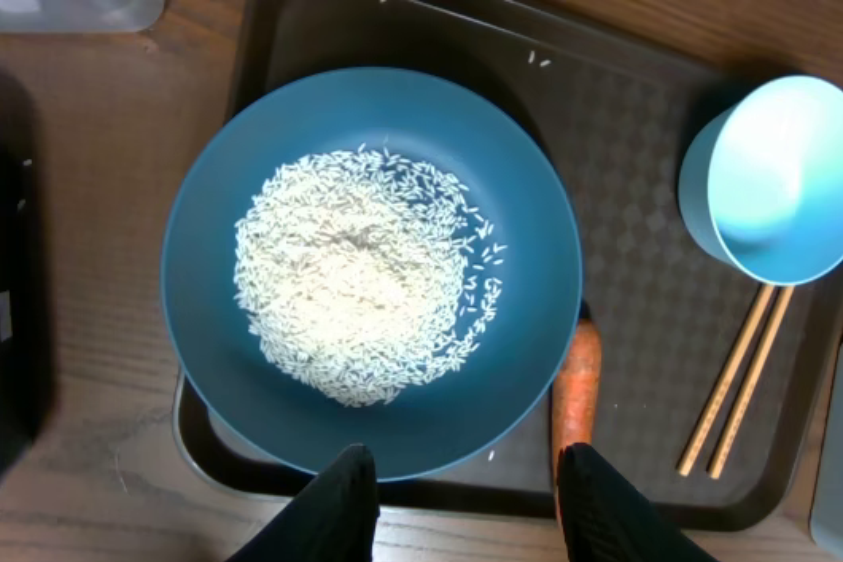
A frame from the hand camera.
Turned upside down, would this picture show the carrot on the gripper's right?

No

Should a planner that only sees the right half of the picture be able to grasp the carrot?

Yes

